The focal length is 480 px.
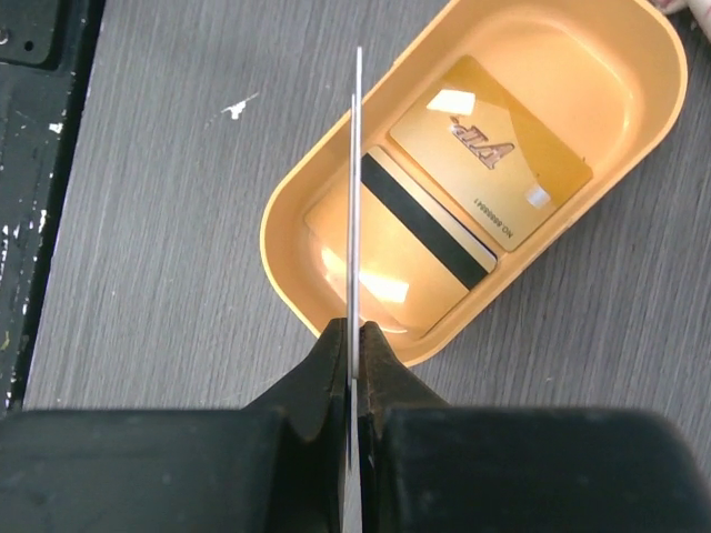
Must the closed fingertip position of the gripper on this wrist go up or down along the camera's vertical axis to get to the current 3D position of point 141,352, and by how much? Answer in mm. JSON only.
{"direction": "down", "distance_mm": 30}

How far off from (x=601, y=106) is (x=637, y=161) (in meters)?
0.05

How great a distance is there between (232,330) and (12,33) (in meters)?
0.23

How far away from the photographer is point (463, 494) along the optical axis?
30 millimetres

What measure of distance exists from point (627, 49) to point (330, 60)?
0.14m

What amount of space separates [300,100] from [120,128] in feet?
0.37

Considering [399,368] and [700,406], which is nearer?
[399,368]

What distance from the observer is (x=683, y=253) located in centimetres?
21.9

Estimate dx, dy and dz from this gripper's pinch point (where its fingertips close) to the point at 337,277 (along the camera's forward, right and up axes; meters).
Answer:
(0.099, -0.008, 0.014)

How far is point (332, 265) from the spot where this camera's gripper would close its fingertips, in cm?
10.2

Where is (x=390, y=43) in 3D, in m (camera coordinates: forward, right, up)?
(0.250, 0.018, 0.116)

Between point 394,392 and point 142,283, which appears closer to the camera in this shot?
point 394,392

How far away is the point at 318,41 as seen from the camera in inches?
10.19

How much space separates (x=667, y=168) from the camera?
0.22 meters

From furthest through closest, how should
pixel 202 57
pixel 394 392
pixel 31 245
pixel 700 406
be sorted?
pixel 31 245 > pixel 202 57 > pixel 700 406 > pixel 394 392

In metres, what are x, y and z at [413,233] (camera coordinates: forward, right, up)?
(0.238, 0.029, 0.016)

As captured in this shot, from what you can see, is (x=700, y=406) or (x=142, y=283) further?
(x=142, y=283)

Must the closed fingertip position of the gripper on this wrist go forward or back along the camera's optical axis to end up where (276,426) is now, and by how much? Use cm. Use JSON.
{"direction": "back", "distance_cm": 11.1}

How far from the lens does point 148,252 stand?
28.0cm

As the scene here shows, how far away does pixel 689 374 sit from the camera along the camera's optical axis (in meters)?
0.22

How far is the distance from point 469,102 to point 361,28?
2.84 inches

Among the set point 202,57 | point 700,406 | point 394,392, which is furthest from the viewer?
point 202,57

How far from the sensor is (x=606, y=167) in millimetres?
221

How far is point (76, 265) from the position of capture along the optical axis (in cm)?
29.0

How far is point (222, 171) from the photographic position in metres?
0.27

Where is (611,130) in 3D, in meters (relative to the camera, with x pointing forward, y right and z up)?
(0.222, 0.120, 0.063)

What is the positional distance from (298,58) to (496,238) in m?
0.14
